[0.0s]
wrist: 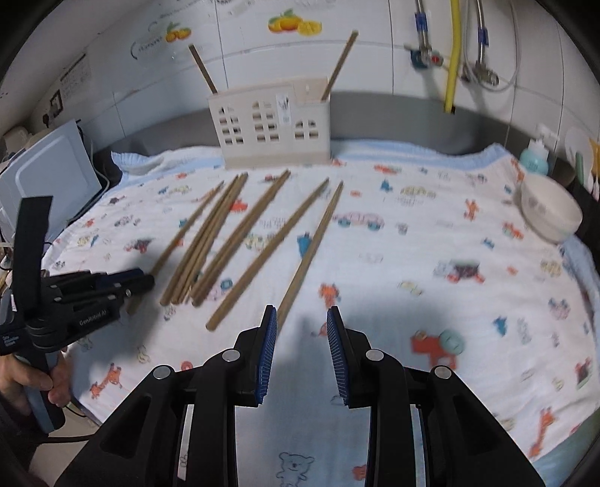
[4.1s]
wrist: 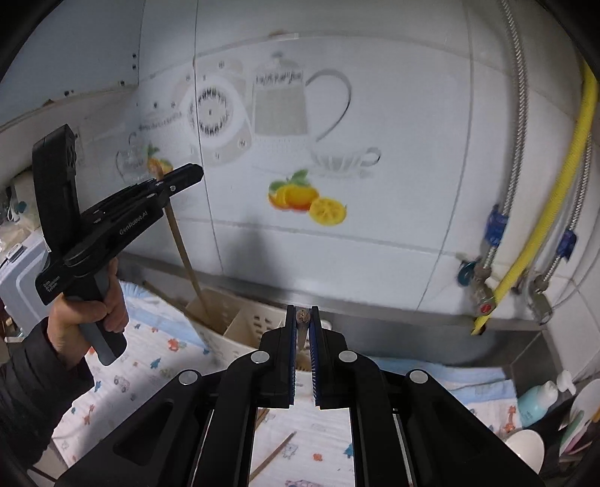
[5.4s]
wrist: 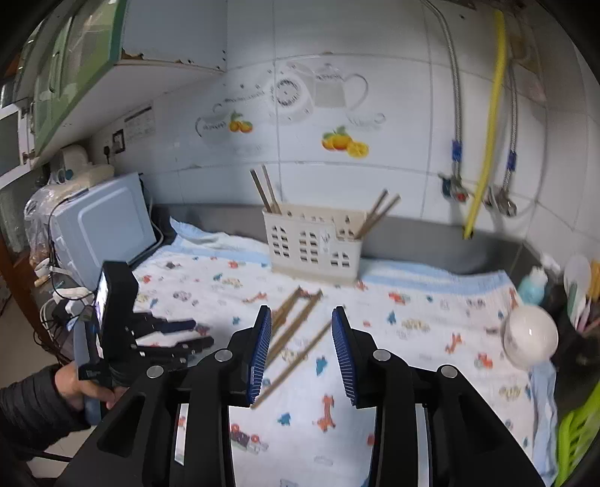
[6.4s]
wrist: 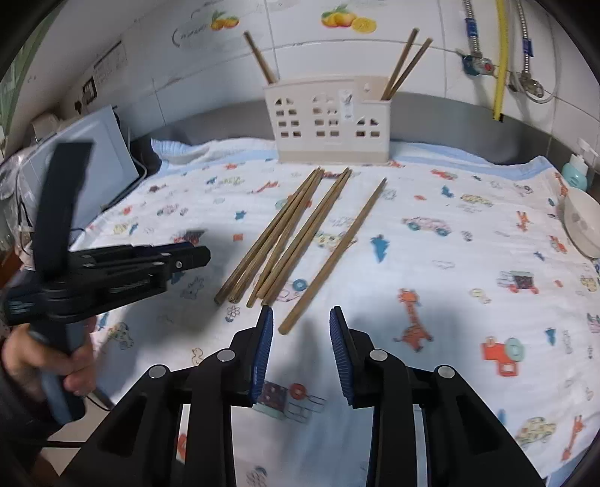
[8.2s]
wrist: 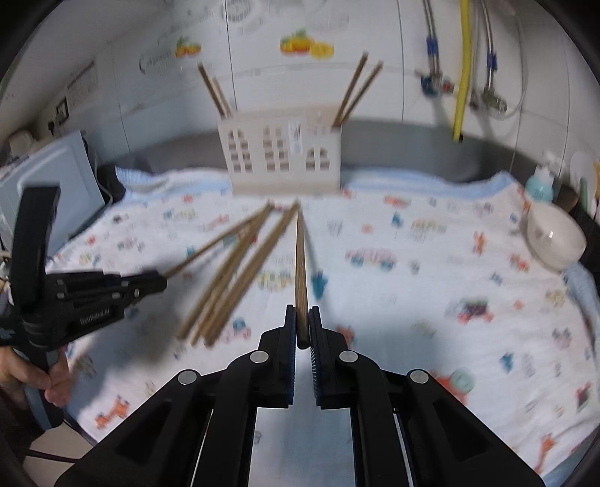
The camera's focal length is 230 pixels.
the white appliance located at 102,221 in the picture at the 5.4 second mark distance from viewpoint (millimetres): 438
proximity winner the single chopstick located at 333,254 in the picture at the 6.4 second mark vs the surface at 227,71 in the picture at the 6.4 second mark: single chopstick located at 333,254 in the picture at the 6.4 second mark
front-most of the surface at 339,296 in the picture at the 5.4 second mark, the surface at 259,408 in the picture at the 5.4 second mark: surface at 259,408 in the picture at the 5.4 second mark
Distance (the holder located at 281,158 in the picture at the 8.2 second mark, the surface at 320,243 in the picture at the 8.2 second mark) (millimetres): 153
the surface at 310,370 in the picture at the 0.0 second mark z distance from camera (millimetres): 141
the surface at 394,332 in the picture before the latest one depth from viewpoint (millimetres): 149
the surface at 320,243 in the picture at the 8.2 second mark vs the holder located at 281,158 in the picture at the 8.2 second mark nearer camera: surface at 320,243 in the picture at the 8.2 second mark
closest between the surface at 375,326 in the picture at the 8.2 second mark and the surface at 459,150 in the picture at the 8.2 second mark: surface at 375,326 in the picture at the 8.2 second mark
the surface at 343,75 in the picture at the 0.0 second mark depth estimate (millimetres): 333
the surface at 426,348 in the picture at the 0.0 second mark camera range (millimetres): 138
